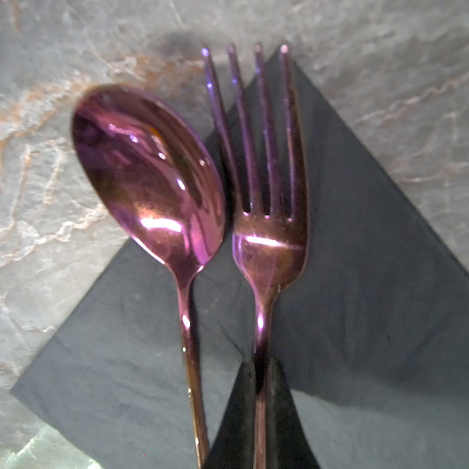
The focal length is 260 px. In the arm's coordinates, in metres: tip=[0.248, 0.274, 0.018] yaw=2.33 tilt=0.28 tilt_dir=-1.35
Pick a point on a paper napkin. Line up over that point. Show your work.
Paper napkin: at (387, 325)
Spot straight below the gripper: (258, 366)
Error right in the picture ≈ 0.041 m
Error up in the picture ≈ 0.024 m
Picture right, in the arm's axes = (cos(yaw), sin(yaw)) = (cos(2.33), sin(2.33)) = (-0.688, 0.725)
Picture up, in the arm's axes = (-sin(yaw), cos(yaw)) = (-0.725, -0.688)
Move = error right × picture right + error up × picture up = 0.041 × (-0.688, 0.725) + 0.024 × (-0.725, -0.688) = (-0.046, 0.013) m
New position = tip + move = (0.248, 0.274) + (-0.046, 0.013) = (0.202, 0.287) m
Distance to move = √((-0.046)² + 0.013²) = 0.048 m
Already lined up (within 0.02 m)? 0.048 ≥ 0.02, so no
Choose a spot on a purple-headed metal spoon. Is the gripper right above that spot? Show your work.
Purple-headed metal spoon: at (147, 174)
Spot straight below the gripper: (258, 366)
Error right in the picture ≈ -0.027 m
Error up in the picture ≈ 0.068 m
Picture right, in the arm's axes = (cos(yaw), sin(yaw)) = (cos(2.33), sin(2.33)) = (-0.688, 0.725)
Picture up, in the arm's axes = (-sin(yaw), cos(yaw)) = (-0.725, -0.688)
Move = error right × picture right + error up × picture up = -0.027 × (-0.688, 0.725) + 0.068 × (-0.725, -0.688) = (-0.031, -0.066) m
New position = tip + move = (0.248, 0.274) + (-0.031, -0.066) = (0.217, 0.208) m
Distance to move = √((-0.031)² + (-0.066)²) = 0.073 m
Lined up (within 0.02 m)? 0.073 ≥ 0.02, so no
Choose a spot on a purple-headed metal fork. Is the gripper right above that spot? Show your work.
Purple-headed metal fork: at (269, 243)
Spot straight below the gripper: (258, 366)
Error right in the picture ≈ 0.004 m
Error up in the picture ≈ 0.048 m
Picture right, in the arm's axes = (cos(yaw), sin(yaw)) = (cos(2.33), sin(2.33)) = (-0.688, 0.725)
Picture up, in the arm's axes = (-sin(yaw), cos(yaw)) = (-0.725, -0.688)
Move = error right × picture right + error up × picture up = 0.004 × (-0.688, 0.725) + 0.048 × (-0.725, -0.688) = (-0.038, -0.030) m
New position = tip + move = (0.248, 0.274) + (-0.038, -0.030) = (0.210, 0.244) m
Distance to move = √((-0.038)² + (-0.030)²) = 0.048 m
Lined up (within 0.02 m)? 0.048 ≥ 0.02, so no
